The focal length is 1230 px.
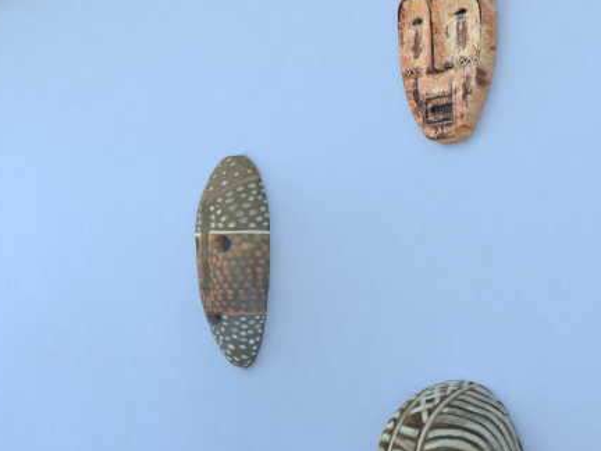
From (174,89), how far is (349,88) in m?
0.74

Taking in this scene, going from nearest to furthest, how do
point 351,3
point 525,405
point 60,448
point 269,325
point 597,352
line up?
point 597,352, point 525,405, point 351,3, point 269,325, point 60,448

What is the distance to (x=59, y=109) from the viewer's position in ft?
12.9

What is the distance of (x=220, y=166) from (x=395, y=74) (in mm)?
632

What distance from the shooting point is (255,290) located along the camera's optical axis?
3.05m

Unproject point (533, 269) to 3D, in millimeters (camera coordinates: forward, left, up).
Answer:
(2374, -454, -85)

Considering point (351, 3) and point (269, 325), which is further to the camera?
point (269, 325)

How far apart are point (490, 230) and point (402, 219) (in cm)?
27

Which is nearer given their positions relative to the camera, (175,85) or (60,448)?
(175,85)

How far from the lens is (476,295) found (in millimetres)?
2497

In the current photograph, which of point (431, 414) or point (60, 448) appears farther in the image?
point (60, 448)

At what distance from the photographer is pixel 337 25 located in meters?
2.85

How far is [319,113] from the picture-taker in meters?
2.90

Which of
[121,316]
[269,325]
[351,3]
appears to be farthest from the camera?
[121,316]

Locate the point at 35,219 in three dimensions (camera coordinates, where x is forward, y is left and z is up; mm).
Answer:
(4073, 845, 19)

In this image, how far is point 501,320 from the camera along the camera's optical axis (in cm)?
244

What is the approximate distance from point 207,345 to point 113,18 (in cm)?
103

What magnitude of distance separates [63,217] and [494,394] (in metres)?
1.88

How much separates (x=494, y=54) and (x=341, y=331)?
0.76m

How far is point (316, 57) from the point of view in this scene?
2.91 meters

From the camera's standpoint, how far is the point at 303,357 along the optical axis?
9.70 feet

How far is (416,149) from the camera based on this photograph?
8.65 ft

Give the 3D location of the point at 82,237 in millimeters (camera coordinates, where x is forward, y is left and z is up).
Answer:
(3823, 654, -37)
